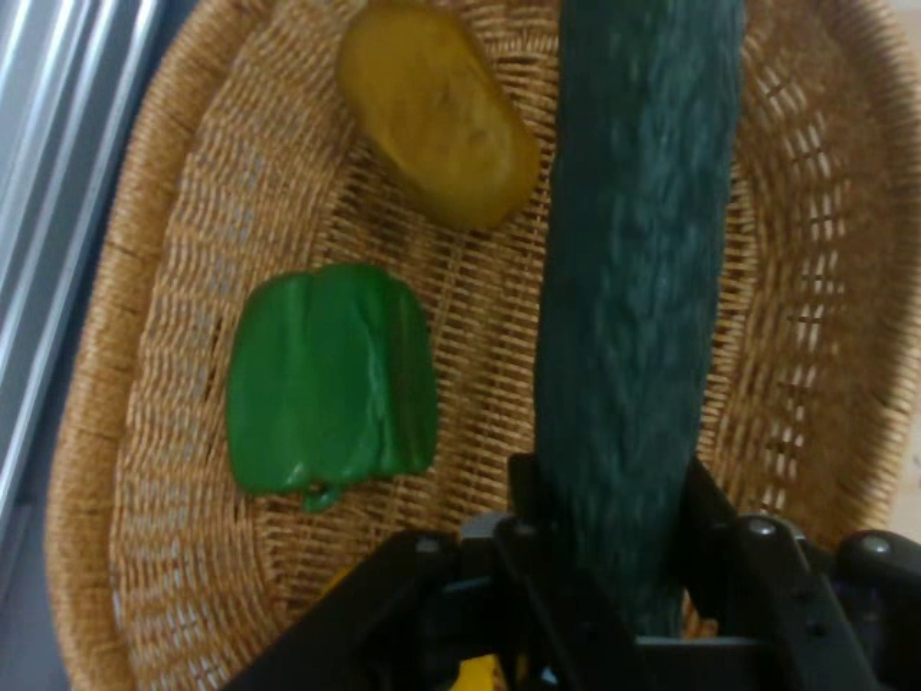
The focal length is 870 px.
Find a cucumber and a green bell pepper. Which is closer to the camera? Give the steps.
Cucumber: at (641, 288), depth ≈ 14.0 cm
Green bell pepper: at (333, 380), depth ≈ 28.9 cm
Compare the depths: 14.0 < 28.9
Closer to the camera: cucumber
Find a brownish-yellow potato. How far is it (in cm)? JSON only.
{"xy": [435, 114], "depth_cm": 29.4}
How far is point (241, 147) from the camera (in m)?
0.35
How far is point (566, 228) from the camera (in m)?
0.15
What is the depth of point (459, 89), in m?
0.29
